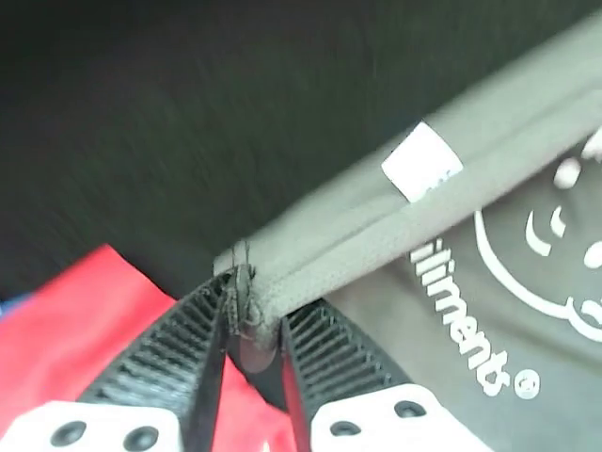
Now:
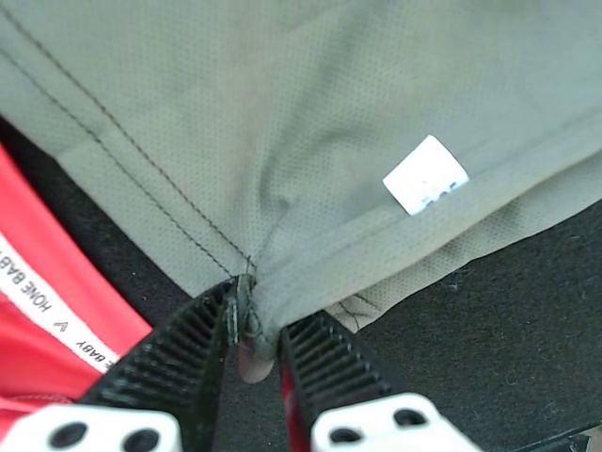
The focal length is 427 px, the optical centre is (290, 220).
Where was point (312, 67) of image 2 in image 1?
out of view
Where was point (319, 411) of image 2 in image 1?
on the gripper
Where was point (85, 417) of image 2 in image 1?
on the gripper
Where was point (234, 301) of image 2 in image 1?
moved
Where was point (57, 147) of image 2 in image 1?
out of view
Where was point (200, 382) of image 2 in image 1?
on the gripper
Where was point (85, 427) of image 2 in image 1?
on the gripper
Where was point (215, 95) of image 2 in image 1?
out of view
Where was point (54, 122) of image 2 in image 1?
out of view
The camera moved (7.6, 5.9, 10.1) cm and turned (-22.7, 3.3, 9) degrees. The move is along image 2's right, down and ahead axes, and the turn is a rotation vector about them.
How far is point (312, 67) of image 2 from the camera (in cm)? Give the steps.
Match in image 1: out of view, so can't triangulate
Depth ≈ 13.3 cm
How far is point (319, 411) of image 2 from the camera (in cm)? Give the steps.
Match in image 1: it moves with the camera, so can't triangulate
Depth ≈ 9.2 cm
